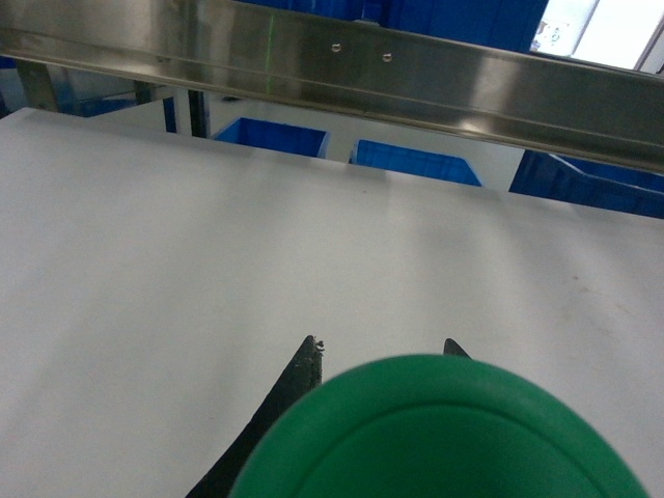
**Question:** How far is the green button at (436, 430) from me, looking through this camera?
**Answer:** Roughly 6.5 cm.

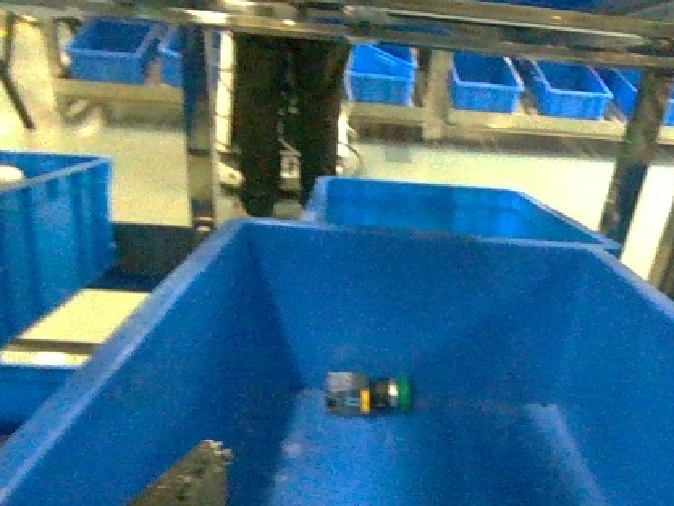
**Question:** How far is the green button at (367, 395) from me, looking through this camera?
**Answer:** Roughly 59.9 cm.

